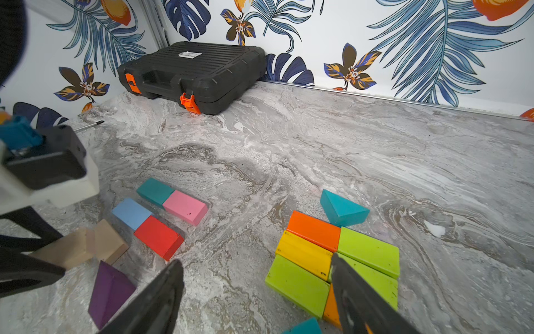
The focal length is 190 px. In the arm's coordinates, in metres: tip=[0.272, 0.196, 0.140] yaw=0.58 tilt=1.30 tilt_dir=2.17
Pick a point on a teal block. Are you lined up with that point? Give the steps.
Teal block: pixel (345, 213)
Spot straight below the gripper: (269, 325)
Offset right in the picture: about 0.097 m
Offset up in the picture: about 0.093 m
Picture right, in the arm's axes = (cos(yaw), sin(yaw)) = (cos(0.58), sin(0.58)) = (0.836, 0.548)
Picture up, in the arm's axes = (-sin(yaw), cos(yaw)) = (-0.548, 0.836)
Move = offset right * picture right + offset up * picture up = 0.097 * (0.836, 0.548) + 0.093 * (-0.548, 0.836) = (0.030, 0.131) m
New position = tip + move = (0.272, 0.196) + (0.030, 0.131) = (0.302, 0.327) m
Distance to move = sqrt(0.030^2 + 0.131^2) = 0.134 m
Lined up (within 0.02 m)? 0.134 >= 0.02, so no
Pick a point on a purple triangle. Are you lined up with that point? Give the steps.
Purple triangle: pixel (114, 289)
Spot straight below the gripper: (269, 325)
Offset right in the picture: about -0.158 m
Offset up in the picture: about 0.023 m
Picture right, in the arm's axes = (cos(yaw), sin(yaw)) = (cos(0.58), sin(0.58)) = (0.836, 0.548)
Picture up, in the arm's axes = (-sin(yaw), cos(yaw)) = (-0.548, 0.836)
Move = offset right * picture right + offset up * picture up = -0.158 * (0.836, 0.548) + 0.023 * (-0.548, 0.836) = (-0.145, -0.067) m
New position = tip + move = (0.272, 0.196) + (-0.145, -0.067) = (0.127, 0.129) m
Distance to move = sqrt((-0.145)^2 + (-0.067)^2) = 0.160 m
Lined up (within 0.02 m)? 0.160 >= 0.02, so no
